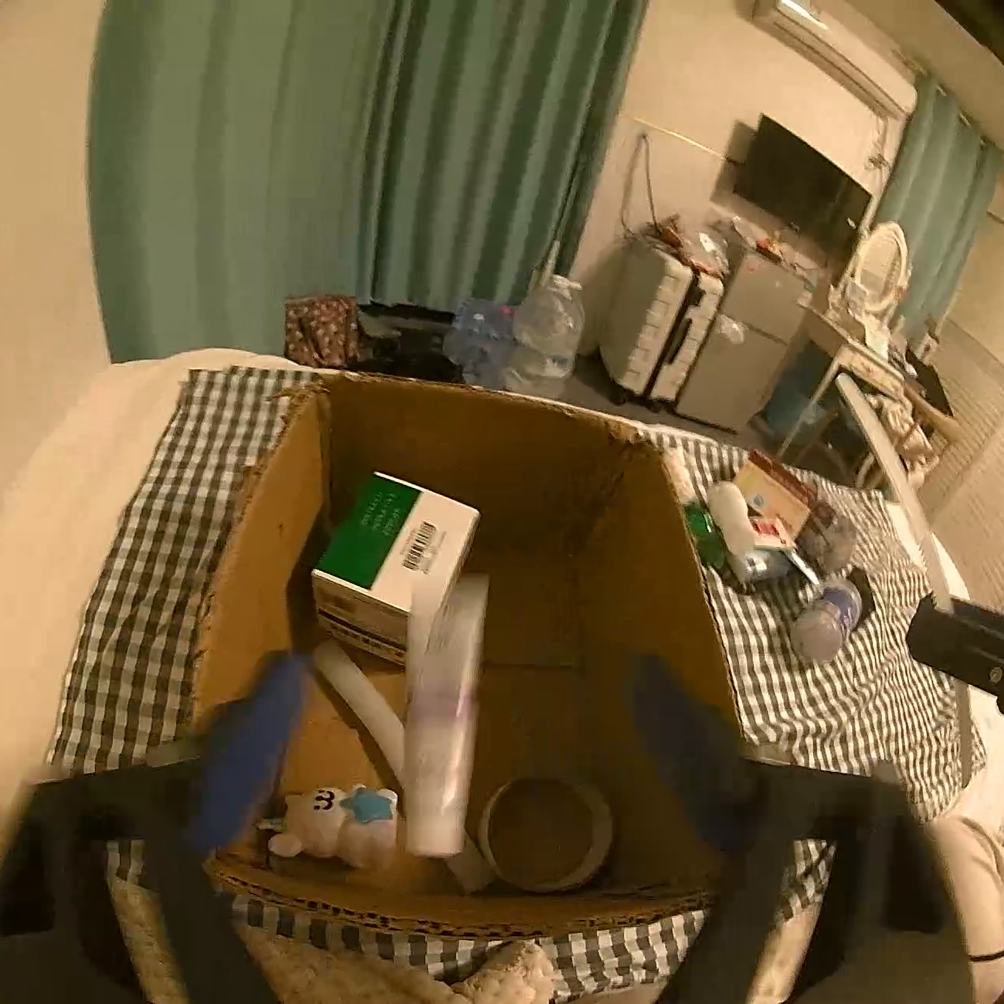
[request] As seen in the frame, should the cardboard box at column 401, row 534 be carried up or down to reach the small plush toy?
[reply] Down
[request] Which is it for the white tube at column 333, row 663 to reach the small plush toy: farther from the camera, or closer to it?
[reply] Closer
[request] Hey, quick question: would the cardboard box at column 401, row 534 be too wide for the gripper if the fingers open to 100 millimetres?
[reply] No
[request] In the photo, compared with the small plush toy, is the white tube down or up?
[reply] Up
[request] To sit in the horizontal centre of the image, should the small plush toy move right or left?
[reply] Right
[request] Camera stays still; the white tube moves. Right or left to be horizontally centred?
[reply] Right
